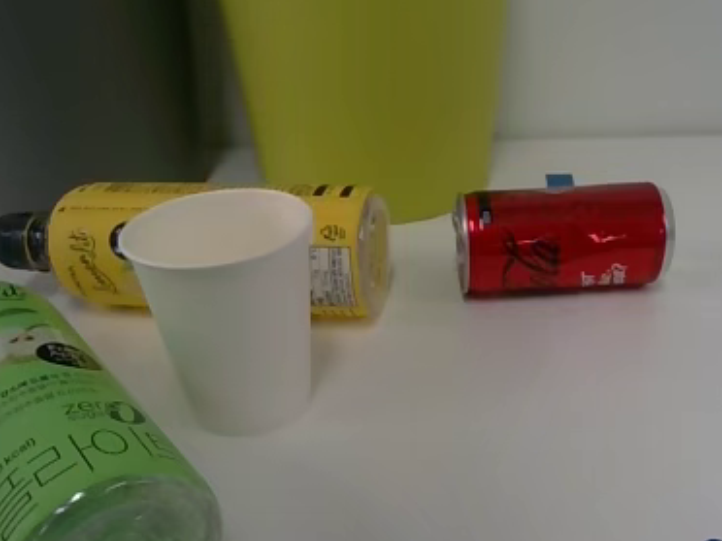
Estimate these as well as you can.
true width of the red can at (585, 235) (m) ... 0.049
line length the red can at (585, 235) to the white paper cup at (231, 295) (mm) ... 184
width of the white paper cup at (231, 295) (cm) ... 5.8
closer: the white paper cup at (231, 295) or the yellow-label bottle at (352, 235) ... white paper cup
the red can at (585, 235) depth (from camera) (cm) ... 37.1
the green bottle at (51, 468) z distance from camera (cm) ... 20.0
